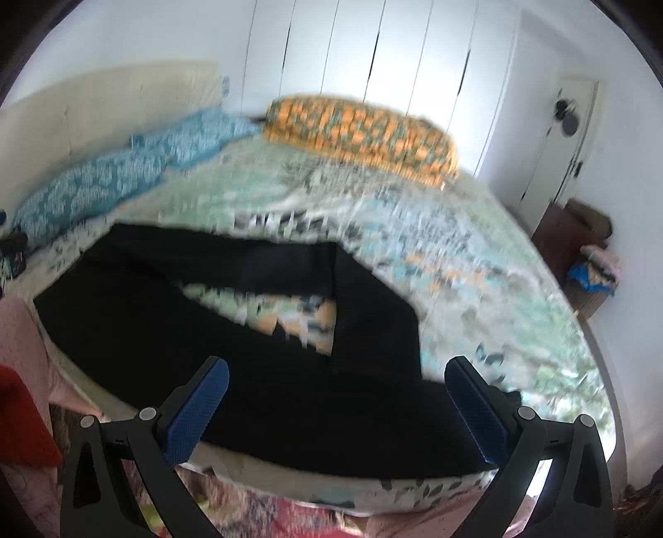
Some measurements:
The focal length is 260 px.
What is the depth value of the spot at column 454, row 429? Report lengths in millimeters. roughly 275 mm
What is the depth value of the spot at column 396, row 484? Report lengths in millimeters. roughly 227 mm
What is the depth value of the spot at column 156, row 219? Report lengths in millimeters. roughly 560 mm
What is the depth value of the spot at column 215, row 322? Report lengths in millimeters. roughly 356 mm
